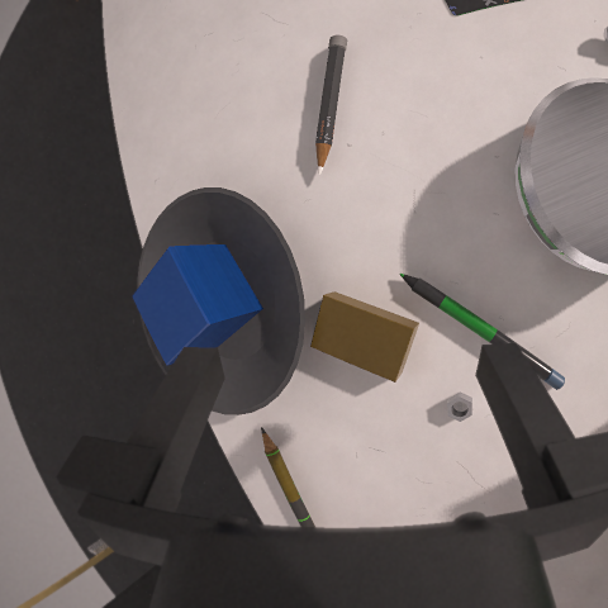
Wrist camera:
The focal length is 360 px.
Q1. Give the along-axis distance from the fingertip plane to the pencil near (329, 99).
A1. 116 millimetres in the pointing direction.

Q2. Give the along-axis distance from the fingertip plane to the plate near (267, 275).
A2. 106 millimetres in the pointing direction.

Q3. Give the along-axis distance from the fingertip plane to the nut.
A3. 46 millimetres in the pointing direction.

